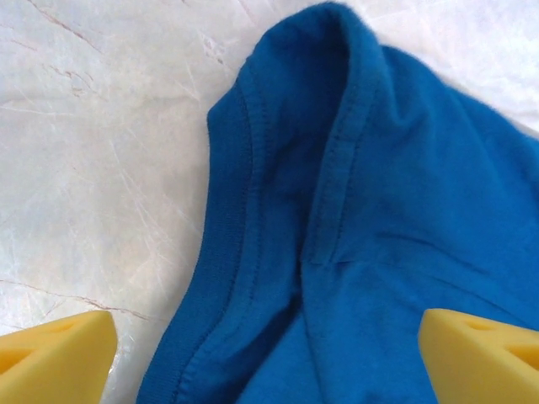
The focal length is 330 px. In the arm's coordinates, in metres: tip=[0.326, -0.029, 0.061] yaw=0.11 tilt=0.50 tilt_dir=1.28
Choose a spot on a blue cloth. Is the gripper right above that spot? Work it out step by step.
Blue cloth: pixel (373, 197)
Where the gripper would land: (247, 294)
Offset right in the picture ~ 0.050 m
Offset up in the picture ~ 0.037 m
Picture right, in the arm's axes = (cos(yaw), sin(yaw)) = (cos(0.11), sin(0.11)) = (0.994, 0.110)
Picture up, in the arm's axes = (-sin(yaw), cos(yaw)) = (-0.110, 0.994)
Move = offset right * picture right + offset up * picture up = 0.050 * (0.994, 0.110) + 0.037 * (-0.110, 0.994) = (0.046, 0.042) m
Goal = tip + move = (0.326, -0.029) + (0.046, 0.042) = (0.372, 0.013) m
Length of the move = sqrt(0.046**2 + 0.042**2) = 0.062 m
Lined up (within 0.02 m)? 0.062 >= 0.02, so no
